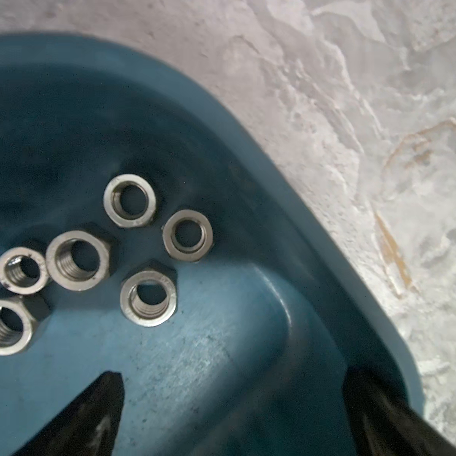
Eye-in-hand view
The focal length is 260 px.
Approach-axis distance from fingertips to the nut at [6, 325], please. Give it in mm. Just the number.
23
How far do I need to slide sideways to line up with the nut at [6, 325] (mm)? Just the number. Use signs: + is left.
+103
